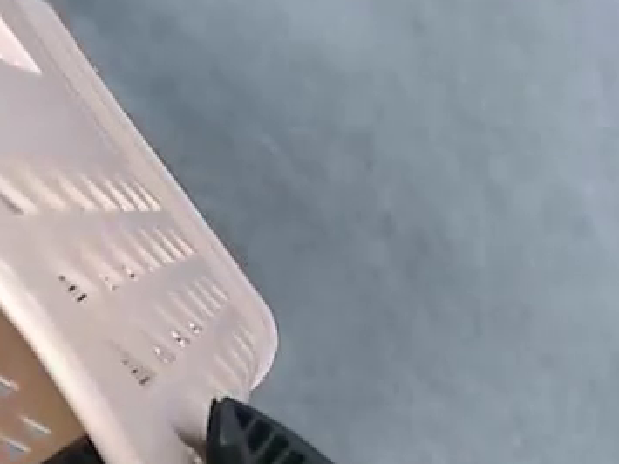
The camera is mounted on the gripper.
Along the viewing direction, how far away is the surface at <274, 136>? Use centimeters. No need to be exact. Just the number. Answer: 31
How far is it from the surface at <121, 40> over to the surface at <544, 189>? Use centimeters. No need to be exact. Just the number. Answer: 19
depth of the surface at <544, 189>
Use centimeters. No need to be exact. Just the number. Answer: 35
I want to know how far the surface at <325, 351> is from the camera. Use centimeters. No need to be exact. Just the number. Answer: 31
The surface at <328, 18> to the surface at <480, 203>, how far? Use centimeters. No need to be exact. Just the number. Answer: 10
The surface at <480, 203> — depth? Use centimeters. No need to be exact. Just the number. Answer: 34
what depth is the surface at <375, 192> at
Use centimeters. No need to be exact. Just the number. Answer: 32
